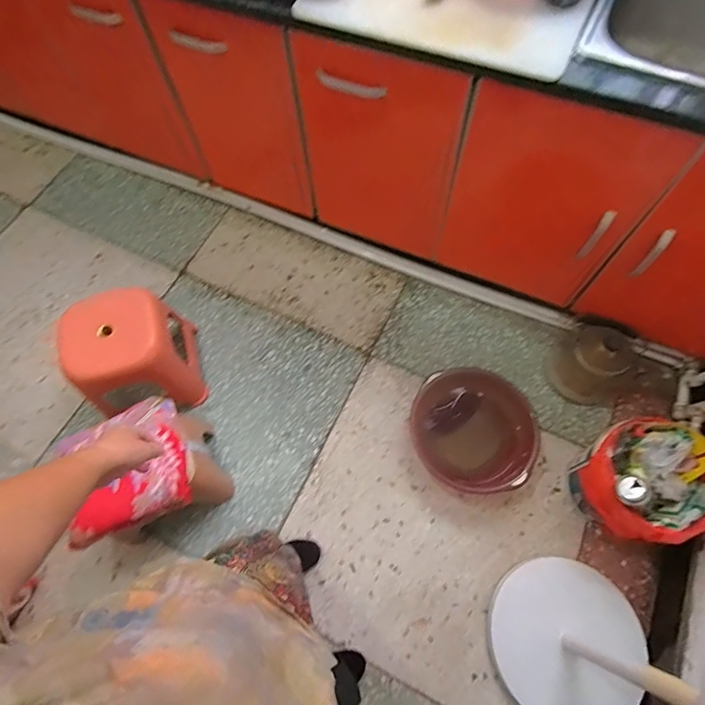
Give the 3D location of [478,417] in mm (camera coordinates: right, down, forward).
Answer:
(363, 186, 1250)

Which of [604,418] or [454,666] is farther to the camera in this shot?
[604,418]

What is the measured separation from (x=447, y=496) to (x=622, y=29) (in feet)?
3.959

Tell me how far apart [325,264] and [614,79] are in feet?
3.281

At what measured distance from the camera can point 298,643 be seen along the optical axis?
1.071 feet

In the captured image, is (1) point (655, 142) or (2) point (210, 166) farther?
(2) point (210, 166)

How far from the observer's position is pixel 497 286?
4.710 ft

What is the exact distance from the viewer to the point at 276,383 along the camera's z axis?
1.401m

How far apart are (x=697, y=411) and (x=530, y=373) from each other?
0.444 metres

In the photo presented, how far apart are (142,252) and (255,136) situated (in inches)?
24.15

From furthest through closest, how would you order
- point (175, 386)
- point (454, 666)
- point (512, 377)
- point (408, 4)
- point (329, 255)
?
1. point (329, 255)
2. point (512, 377)
3. point (175, 386)
4. point (454, 666)
5. point (408, 4)

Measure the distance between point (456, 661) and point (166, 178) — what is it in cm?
191.3

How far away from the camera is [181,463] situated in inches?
41.51

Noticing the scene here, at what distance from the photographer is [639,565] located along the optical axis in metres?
1.147

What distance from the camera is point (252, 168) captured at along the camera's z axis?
5.189 ft

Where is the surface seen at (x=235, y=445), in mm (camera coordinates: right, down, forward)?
(-356, 284, 1313)

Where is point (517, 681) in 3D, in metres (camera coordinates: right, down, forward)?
(0.399, 0.795, 1.046)

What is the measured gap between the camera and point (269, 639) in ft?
1.008

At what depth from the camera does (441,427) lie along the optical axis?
1.268m

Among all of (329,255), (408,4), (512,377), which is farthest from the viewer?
(329,255)

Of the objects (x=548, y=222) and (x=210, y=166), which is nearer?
(x=548, y=222)

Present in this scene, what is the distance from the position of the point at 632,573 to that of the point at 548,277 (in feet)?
2.804

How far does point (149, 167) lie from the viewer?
1.779 metres
